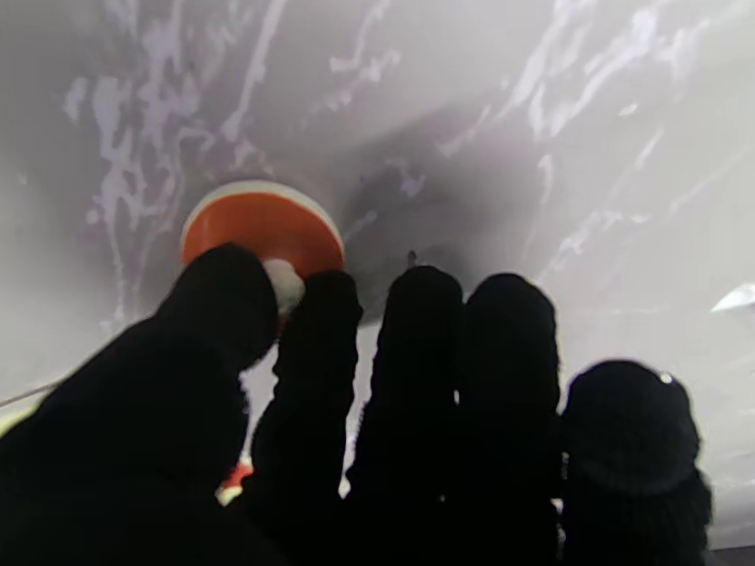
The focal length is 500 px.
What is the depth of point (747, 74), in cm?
8.6
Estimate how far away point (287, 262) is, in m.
0.11
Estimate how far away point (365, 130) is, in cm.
9.5
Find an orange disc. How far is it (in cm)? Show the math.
Location: (256, 214)
Edges: (188, 218), (338, 235)
Size in the image = √((338 − 188)² + (235 − 218)²) = 151 px
True size ≈ 3.3 cm
Depth = focal length × true size / size in the image = 500 × 3.3 / 151 = 10.9 cm
